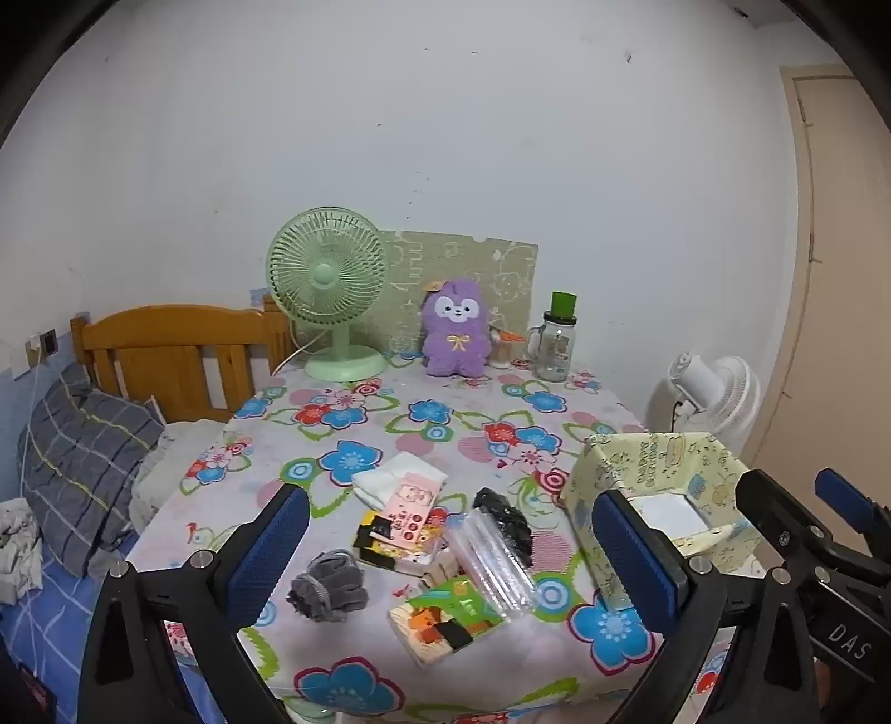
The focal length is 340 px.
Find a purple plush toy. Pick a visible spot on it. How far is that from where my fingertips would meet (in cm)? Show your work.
Where the fingertips would meet: pixel (449, 479), depth ≈ 13.1 cm
Purple plush toy: pixel (453, 315), depth ≈ 68.3 cm
Forward = object depth - fingertip depth = 68.3 - 13.1 = 55.2 cm
Right of the fingertips ≈ 0.7 cm
Down from the fingertips ≈ -18.4 cm
Total distance = sqrt(forward^2 + right^2 + down^2) = sqrt(55.2^2 + 0.7^2 + (-18.4)^2) = 58.2 cm
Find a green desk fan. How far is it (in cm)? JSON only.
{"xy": [326, 262], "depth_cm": 49.8}
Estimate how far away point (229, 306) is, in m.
0.720
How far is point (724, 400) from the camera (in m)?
0.675
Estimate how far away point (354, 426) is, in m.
0.491
